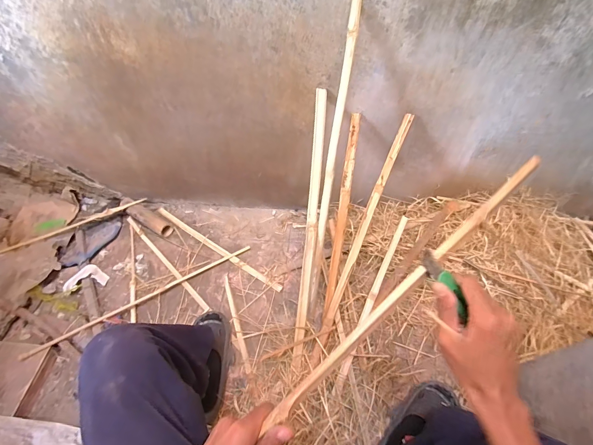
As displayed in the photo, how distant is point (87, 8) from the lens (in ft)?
2.321

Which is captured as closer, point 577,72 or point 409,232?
point 577,72

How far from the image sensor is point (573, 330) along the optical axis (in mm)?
874

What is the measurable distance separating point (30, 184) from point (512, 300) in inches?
69.12

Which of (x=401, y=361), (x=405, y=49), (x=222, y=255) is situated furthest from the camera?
(x=222, y=255)

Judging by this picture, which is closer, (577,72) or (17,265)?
(577,72)

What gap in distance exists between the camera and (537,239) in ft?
3.241

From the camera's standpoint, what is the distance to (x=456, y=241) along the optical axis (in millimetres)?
383

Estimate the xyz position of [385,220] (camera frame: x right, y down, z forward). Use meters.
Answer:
(0.312, -0.008, 1.099)

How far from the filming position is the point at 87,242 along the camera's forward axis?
120.0cm

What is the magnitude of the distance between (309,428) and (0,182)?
4.753 ft

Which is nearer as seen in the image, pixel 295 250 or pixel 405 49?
pixel 405 49

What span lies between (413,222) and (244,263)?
0.608 metres

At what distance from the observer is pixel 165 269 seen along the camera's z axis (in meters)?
1.131

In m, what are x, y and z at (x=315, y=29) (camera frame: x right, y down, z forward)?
(0.043, -0.432, 0.704)

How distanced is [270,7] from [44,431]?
120.7 centimetres

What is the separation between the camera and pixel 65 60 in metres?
0.819

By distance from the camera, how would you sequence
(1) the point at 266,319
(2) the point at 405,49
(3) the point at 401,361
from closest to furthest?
(2) the point at 405,49 < (3) the point at 401,361 < (1) the point at 266,319

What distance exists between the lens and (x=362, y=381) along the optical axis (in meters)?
0.868

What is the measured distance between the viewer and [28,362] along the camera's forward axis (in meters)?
0.925

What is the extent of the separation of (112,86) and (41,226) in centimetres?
71.3

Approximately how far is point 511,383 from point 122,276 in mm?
1153

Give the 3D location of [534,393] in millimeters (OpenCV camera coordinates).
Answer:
(472, 338, 624)
